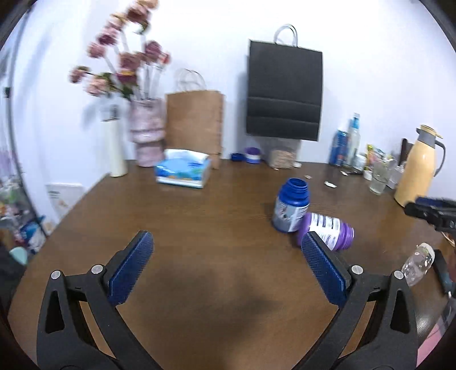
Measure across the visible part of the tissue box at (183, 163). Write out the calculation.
Real span ≈ 10.3 cm
Edge pixels: (180, 186), (185, 149)
Apparent span = √((185 − 180)² + (186 − 149)²) = 37 px
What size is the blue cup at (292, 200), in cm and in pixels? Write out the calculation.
Real span ≈ 10.7 cm
Edge pixels: (282, 232), (300, 178)
Apparent span = √((300 − 282)² + (232 − 178)²) = 57 px
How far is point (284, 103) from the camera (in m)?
0.489
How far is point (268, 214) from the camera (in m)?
0.374
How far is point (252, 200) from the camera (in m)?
0.426
